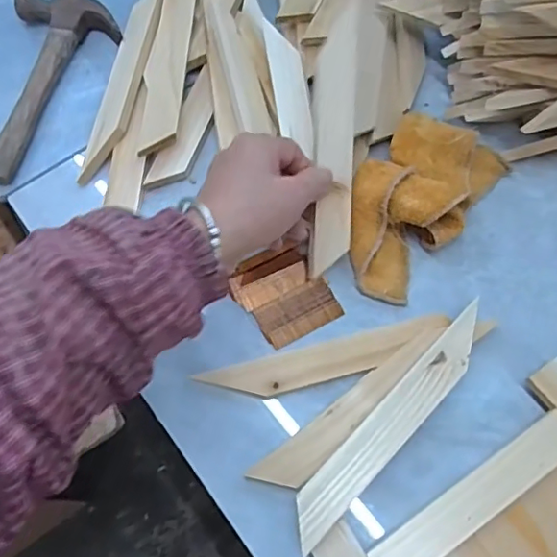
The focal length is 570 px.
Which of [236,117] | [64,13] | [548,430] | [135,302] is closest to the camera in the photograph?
[135,302]

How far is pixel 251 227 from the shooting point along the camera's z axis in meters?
0.331

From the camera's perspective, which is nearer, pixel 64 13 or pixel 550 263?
pixel 550 263

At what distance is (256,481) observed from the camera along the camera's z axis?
0.373 meters

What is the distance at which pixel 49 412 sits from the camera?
259 millimetres

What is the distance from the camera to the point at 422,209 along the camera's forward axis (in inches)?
15.89

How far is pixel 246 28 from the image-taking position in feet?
1.584

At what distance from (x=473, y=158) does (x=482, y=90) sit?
2.08 inches

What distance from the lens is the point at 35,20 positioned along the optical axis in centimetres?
52.5

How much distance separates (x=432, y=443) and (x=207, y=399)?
0.157 meters

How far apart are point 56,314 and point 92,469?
865 mm

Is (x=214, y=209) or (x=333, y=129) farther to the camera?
(x=333, y=129)

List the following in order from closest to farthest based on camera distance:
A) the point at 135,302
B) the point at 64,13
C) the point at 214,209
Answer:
the point at 135,302 → the point at 214,209 → the point at 64,13

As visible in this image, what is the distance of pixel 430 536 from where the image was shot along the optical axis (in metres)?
0.342

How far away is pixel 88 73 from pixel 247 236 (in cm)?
28.4

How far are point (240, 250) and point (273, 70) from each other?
0.204 m

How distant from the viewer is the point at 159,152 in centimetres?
46.2

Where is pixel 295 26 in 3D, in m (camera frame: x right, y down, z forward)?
(0.015, -0.221, 0.497)

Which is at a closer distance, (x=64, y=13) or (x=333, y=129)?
(x=333, y=129)

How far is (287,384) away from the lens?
38.9 cm

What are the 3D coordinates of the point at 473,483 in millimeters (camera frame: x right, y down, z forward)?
(123, 129, 354)

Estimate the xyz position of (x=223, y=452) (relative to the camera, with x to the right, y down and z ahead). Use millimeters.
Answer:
(-37, 118, 382)

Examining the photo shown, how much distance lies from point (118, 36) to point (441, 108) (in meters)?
0.291
